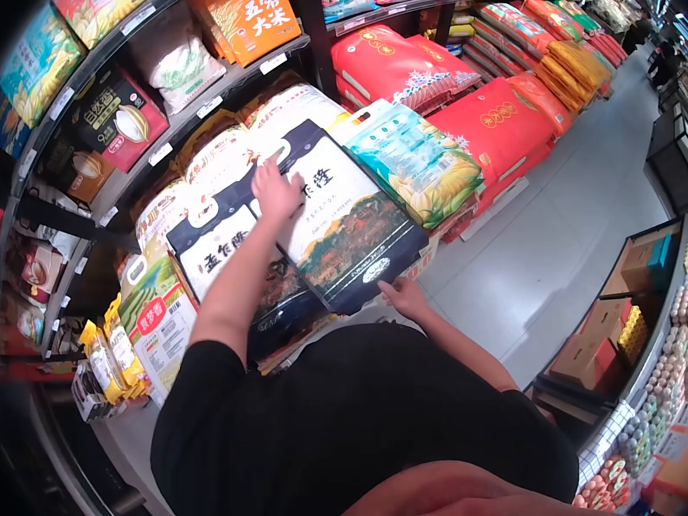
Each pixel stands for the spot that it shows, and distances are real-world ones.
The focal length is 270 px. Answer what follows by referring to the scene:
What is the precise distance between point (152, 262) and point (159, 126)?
0.473 metres

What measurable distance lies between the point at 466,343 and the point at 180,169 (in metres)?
1.309

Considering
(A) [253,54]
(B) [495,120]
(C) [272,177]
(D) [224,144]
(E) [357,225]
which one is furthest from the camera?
(D) [224,144]

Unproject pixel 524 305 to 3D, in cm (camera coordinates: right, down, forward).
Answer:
(119.6, 31.7, 144.9)

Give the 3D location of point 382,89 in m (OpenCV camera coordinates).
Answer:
(0.134, -0.632, 0.845)

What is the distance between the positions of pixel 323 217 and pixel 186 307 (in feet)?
1.330

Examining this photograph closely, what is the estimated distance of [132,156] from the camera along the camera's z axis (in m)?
0.671

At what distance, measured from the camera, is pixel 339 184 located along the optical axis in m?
0.607

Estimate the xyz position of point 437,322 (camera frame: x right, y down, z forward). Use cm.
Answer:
(18.7, 13.0, 50.1)

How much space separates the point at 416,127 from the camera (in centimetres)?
69.0

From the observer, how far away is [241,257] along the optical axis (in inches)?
16.81

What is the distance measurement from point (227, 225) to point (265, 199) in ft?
0.701

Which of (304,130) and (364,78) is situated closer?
(304,130)

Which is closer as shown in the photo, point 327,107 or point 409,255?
point 409,255

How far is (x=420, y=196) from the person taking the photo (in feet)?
2.104

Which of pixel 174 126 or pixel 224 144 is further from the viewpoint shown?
pixel 224 144

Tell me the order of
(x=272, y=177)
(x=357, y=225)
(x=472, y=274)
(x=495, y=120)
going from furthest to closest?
(x=472, y=274)
(x=495, y=120)
(x=357, y=225)
(x=272, y=177)

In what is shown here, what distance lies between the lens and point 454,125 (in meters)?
0.845

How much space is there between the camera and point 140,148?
67.1cm

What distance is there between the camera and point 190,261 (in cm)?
64.4

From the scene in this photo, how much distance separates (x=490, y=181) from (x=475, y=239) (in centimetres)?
81.7

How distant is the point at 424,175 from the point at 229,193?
551 mm

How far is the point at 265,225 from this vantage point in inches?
19.24
